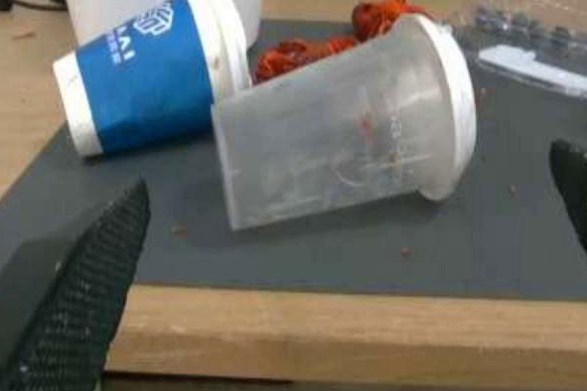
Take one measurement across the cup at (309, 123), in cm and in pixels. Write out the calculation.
Physical size ≈ 14.6 cm
Edge pixels: (215, 137), (473, 100)
Size in pixels = √((473 - 215)² + (137 - 100)²) = 261 px
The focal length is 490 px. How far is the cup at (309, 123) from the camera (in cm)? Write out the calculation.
Depth = focal length × physical size / size in pixels = 490 × 14.6 / 261 = 27.4 cm
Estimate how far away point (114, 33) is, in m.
0.34
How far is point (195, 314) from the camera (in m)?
0.24
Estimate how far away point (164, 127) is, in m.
0.35
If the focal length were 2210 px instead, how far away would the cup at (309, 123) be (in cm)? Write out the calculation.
Depth = focal length × physical size / size in pixels = 2210 × 14.6 / 261 = 123.6 cm
